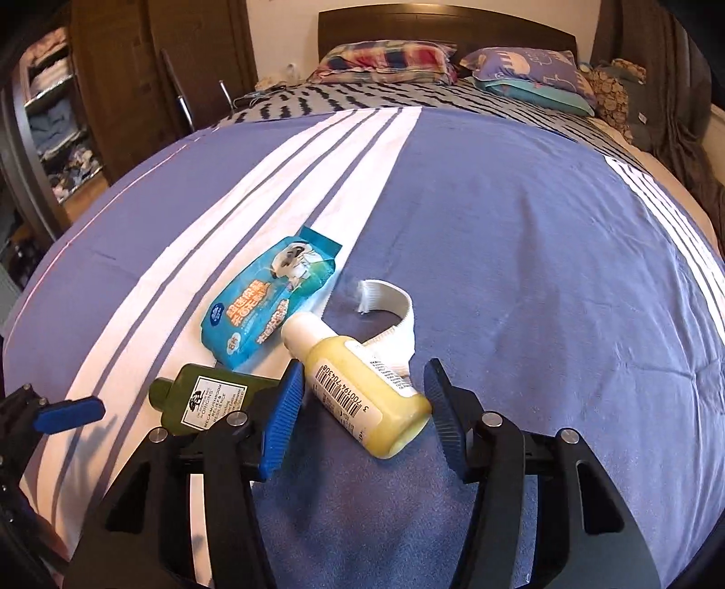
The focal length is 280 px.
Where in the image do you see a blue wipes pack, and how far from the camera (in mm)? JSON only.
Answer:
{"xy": [271, 298], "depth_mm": 142}

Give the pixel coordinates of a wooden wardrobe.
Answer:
(135, 81)

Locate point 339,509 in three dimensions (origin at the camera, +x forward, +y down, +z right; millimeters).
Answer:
(93, 88, -9)

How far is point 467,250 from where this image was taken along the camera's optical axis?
18.9 cm

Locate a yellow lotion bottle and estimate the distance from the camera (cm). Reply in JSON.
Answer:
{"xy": [362, 385], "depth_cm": 10.1}

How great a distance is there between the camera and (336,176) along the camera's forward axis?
0.284m

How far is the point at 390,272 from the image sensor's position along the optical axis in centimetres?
18.0

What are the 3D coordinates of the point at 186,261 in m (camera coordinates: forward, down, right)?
(0.214, -0.033, -0.156)

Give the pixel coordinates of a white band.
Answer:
(394, 308)

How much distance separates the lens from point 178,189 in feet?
1.122

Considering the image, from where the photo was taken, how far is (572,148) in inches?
15.27

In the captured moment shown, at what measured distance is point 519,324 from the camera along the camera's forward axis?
14.5 centimetres

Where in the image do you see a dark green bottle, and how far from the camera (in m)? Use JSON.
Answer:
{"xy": [212, 399], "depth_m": 0.106}

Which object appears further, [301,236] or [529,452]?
[301,236]

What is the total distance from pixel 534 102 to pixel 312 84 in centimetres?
98.9

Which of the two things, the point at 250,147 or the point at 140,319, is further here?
the point at 250,147

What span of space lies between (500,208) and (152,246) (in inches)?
14.20

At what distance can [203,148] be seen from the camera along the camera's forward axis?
0.490 metres

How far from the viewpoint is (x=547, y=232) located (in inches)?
7.90

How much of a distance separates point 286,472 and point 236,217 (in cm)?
23.7

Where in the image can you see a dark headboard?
[444,27]

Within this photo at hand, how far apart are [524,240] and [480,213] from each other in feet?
0.154

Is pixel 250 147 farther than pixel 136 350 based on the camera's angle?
Yes
